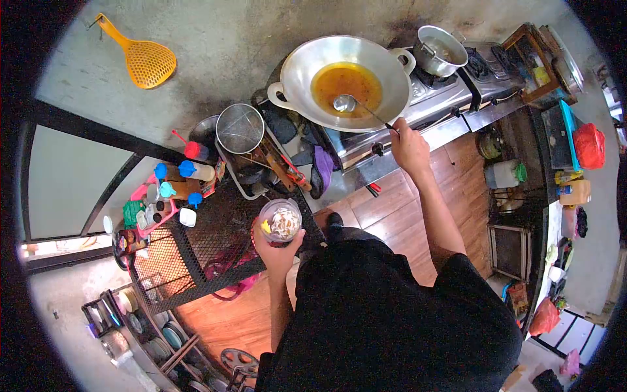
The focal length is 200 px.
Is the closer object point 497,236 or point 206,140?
point 206,140

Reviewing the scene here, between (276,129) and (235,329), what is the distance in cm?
171.3

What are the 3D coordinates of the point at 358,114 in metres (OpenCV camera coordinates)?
(0.096, -0.253, 0.574)

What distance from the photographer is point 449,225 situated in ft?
1.16

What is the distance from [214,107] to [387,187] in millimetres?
1270

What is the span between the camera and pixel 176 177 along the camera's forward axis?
65.7 cm

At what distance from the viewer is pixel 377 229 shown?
1.55 metres

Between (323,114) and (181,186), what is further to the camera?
(181,186)

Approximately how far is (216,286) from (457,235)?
907 millimetres

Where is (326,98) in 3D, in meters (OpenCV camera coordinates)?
(-0.001, -0.315, 0.584)

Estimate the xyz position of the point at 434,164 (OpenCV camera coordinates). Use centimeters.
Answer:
(94.8, -28.7, 157.6)

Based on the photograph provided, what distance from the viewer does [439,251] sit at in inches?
14.74

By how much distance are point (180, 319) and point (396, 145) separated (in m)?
2.28

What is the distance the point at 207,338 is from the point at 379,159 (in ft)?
6.98

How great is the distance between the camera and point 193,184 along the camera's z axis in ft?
2.16

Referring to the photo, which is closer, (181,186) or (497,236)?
(181,186)

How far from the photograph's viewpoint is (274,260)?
41.3 cm

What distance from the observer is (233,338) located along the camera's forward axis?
1.38 m

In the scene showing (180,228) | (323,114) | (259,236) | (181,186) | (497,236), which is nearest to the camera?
(259,236)

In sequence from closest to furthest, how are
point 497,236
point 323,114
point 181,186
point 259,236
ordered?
point 259,236, point 323,114, point 181,186, point 497,236

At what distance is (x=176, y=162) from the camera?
0.56 metres

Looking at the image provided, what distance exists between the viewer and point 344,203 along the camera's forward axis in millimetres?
1538

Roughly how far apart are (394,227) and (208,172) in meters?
1.36
